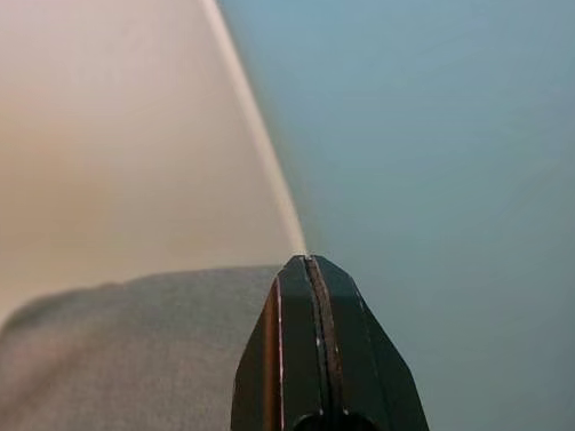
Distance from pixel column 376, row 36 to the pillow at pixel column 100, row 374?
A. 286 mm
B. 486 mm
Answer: A
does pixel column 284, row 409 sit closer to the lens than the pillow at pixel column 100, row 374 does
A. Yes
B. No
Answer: A
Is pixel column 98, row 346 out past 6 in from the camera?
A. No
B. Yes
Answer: B
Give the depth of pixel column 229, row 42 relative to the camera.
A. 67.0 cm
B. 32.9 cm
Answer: B
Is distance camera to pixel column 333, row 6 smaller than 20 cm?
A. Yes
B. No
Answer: B
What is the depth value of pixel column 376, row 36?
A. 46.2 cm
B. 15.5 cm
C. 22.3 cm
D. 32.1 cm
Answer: D
